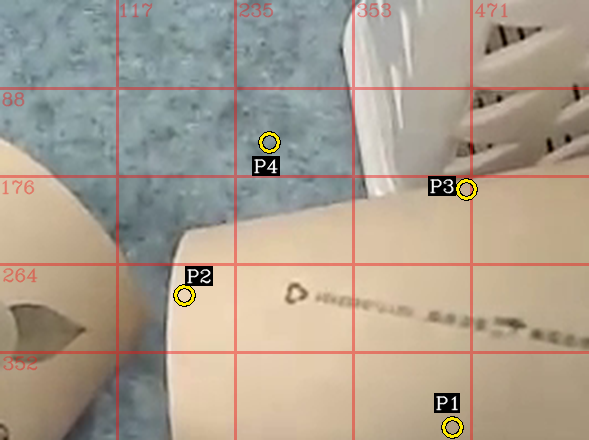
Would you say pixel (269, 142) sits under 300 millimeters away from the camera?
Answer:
yes
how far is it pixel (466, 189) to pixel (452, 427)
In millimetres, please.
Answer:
36 millimeters
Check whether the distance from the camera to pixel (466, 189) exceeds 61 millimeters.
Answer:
yes
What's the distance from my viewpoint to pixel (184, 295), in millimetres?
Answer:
141 millimeters
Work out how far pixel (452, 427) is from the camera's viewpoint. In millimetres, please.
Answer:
132 millimeters
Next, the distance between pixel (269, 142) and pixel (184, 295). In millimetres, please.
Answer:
75 millimeters
